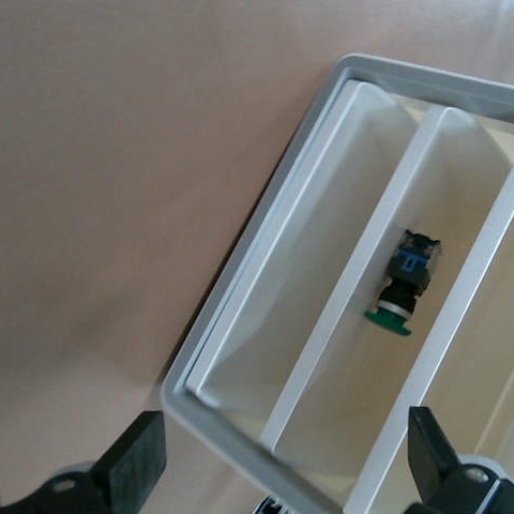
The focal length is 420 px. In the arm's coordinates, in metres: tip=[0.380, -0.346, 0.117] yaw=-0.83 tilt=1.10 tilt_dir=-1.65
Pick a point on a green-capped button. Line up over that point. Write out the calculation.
Green-capped button: at (403, 287)
Spot straight below the gripper: (101, 282)
Error right in the image ≈ 0.160 m
Error up in the image ≈ -0.087 m
Image right, in the arm's axes = (cos(yaw), sin(yaw)) = (cos(-0.83), sin(-0.83)) = (0.675, -0.738)
Image up, in the arm's axes = (-sin(yaw), cos(yaw)) = (0.738, 0.675)
Move = error right * image right + error up * image up = 0.160 * (0.675, -0.738) + (-0.087) * (0.738, 0.675) = (0.044, -0.177) m
Target = tip + move = (0.380, -0.346) + (0.044, -0.177) = (0.424, -0.523) m
Distance to move = sqrt(0.044^2 + (-0.177)^2) = 0.182 m
Already lined up (within 0.02 m)? 0.182 >= 0.02, so no
